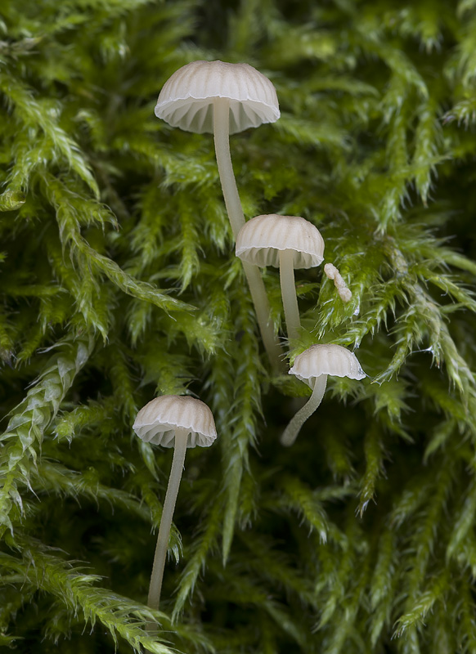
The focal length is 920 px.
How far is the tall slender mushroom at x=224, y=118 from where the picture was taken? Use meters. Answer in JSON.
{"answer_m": 0.055}
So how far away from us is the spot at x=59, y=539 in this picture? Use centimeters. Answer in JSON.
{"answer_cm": 5.7}
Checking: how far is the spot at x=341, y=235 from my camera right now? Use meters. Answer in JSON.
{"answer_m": 0.062}
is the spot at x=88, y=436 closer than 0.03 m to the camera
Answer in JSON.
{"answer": false}
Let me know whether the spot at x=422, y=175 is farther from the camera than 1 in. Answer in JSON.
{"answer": true}
